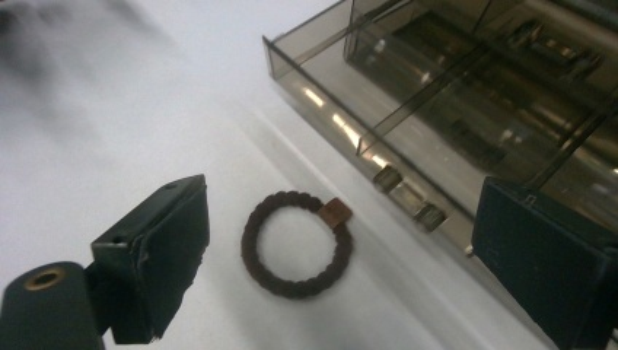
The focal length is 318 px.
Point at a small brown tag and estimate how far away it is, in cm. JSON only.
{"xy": [336, 212], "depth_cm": 18.1}
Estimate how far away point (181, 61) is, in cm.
24.5
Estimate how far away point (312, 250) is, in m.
0.175
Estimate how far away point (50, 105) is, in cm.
21.8
